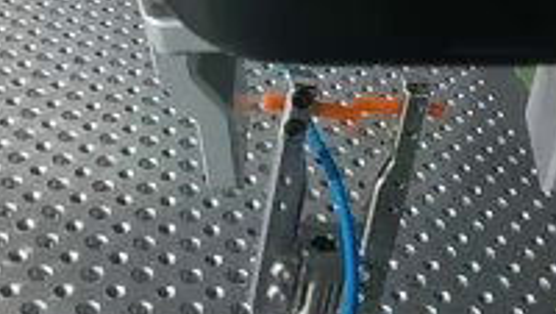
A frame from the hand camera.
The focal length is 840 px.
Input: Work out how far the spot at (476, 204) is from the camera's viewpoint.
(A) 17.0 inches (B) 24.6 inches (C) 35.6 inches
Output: A
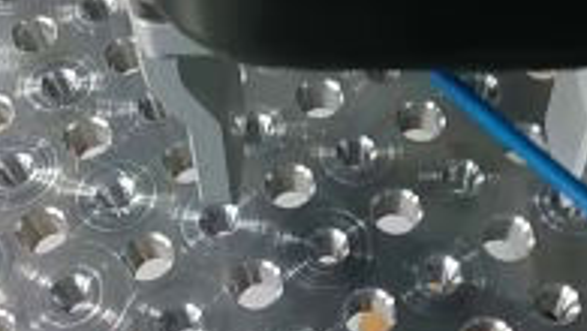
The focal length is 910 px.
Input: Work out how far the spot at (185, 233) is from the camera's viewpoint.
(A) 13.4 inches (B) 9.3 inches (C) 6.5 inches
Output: C
